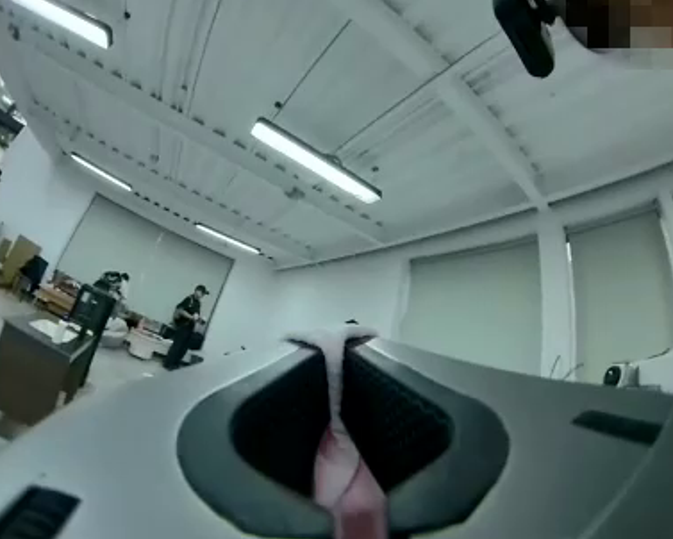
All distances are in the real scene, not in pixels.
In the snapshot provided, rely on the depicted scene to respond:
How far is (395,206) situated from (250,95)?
6.129 feet

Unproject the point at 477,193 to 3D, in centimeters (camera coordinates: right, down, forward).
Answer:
(134.1, -66.8, 231.2)

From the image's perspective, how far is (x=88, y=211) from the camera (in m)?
3.980

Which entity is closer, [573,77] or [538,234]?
[573,77]

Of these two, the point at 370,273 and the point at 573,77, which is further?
the point at 370,273

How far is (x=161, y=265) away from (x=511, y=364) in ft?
18.416

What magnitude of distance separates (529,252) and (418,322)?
137.4 centimetres

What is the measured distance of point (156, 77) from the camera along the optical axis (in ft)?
5.644

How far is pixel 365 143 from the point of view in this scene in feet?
6.743

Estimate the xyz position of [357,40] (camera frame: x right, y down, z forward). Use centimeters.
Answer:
(13.1, -130.5, 119.1)

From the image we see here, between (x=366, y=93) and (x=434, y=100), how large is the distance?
46.7cm

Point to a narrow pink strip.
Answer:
(347, 500)

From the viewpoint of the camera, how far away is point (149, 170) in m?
3.474

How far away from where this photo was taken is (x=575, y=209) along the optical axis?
5.984ft

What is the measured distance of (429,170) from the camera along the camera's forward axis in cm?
217.9

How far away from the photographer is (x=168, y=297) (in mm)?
4932

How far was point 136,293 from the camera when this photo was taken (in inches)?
182.53

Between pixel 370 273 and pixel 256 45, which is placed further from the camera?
pixel 370 273
